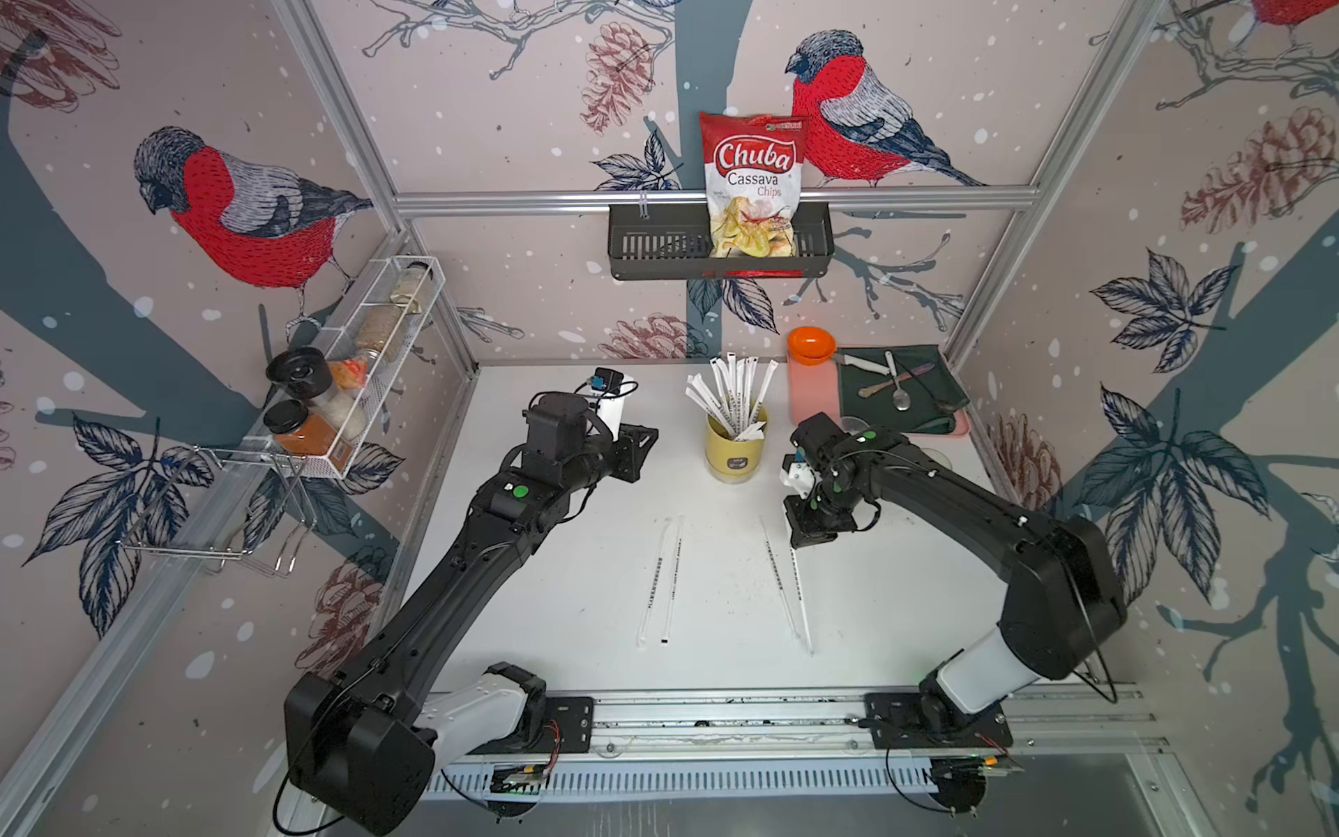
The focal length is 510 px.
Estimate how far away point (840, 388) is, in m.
1.170
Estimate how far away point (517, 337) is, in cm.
123.3
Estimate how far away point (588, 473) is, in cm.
62.6
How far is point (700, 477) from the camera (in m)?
1.034
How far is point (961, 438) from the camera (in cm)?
108.0
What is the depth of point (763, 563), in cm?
90.9
